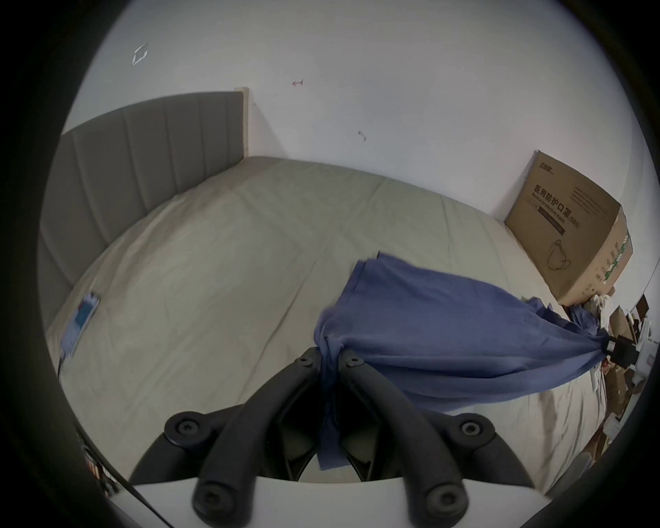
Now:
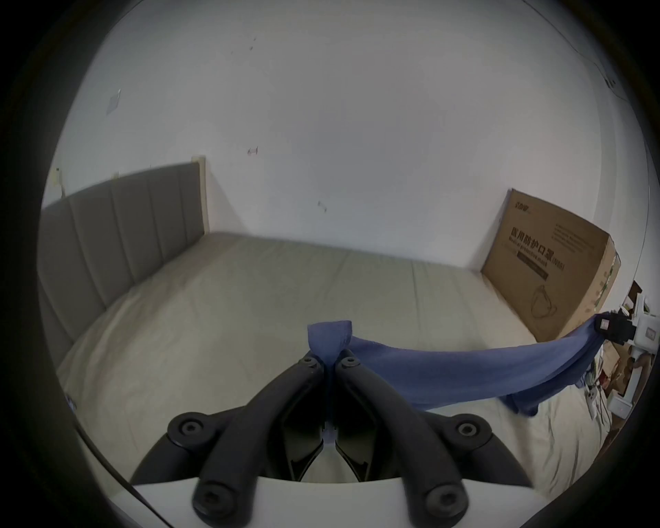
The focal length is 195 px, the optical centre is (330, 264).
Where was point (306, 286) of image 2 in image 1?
[349, 193]
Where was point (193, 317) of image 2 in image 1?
[245, 207]
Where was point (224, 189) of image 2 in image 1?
[267, 117]
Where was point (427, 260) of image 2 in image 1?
[455, 199]
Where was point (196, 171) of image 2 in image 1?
[240, 100]
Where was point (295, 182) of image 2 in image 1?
[338, 112]
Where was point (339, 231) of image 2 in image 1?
[376, 160]
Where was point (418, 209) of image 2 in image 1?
[450, 149]
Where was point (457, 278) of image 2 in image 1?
[482, 219]
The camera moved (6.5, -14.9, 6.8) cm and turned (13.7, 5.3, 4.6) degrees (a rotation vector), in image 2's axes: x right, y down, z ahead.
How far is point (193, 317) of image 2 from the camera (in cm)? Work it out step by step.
In image 1: (245, 207)
Lens distortion: too large to triangulate
Depth ≈ 39.5 cm
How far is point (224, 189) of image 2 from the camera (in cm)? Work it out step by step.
In image 1: (267, 117)
Lens distortion: too large to triangulate
Depth ≈ 80.2 cm
